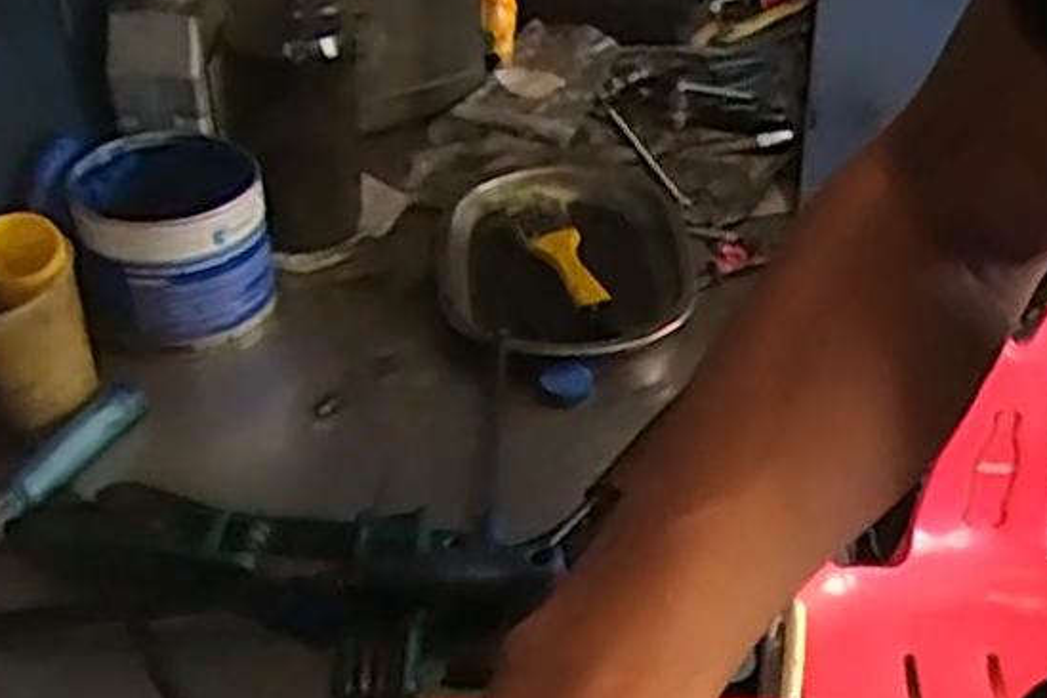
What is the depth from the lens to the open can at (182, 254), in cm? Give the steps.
Edges: (169, 131), (169, 348)
Real size across the line of sight ≈ 12.7 cm
Apparent size = 348 - 131 = 217 px
Focal length ≈ 1210 px
Distance = focal length × real size / apparent size = 1210 × 12.7 / 217 = 70.8 cm
